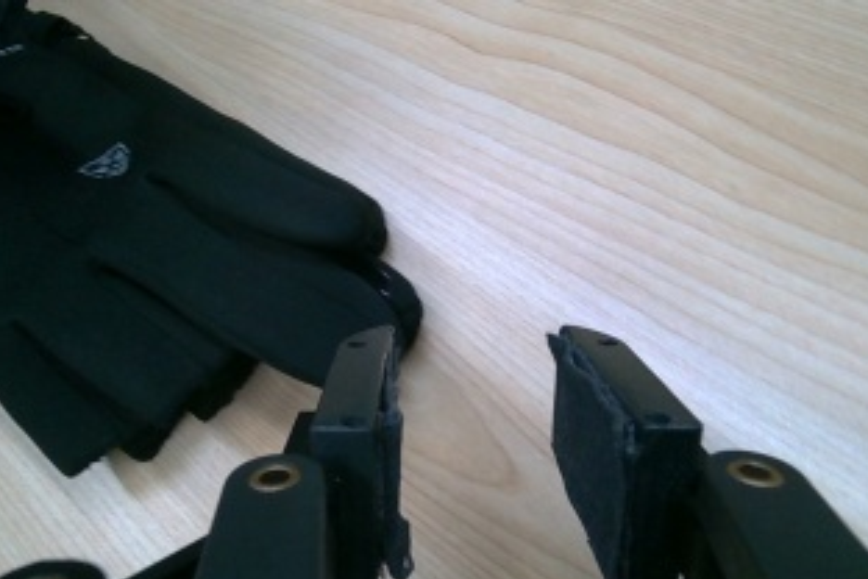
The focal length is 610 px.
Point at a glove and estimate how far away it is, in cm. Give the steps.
Position in the image: (115, 249)
Edge pixels: (19, 424), (201, 108)
Apparent span = √((201 - 19)² + (424 - 108)²) = 365 px
Actual span ≈ 10.9 cm
Distance from the camera = focal length × actual span / apparent span = 610 × 10.9 / 365 = 18.2 cm
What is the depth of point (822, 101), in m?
0.179
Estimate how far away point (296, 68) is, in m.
0.216
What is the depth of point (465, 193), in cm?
18.3
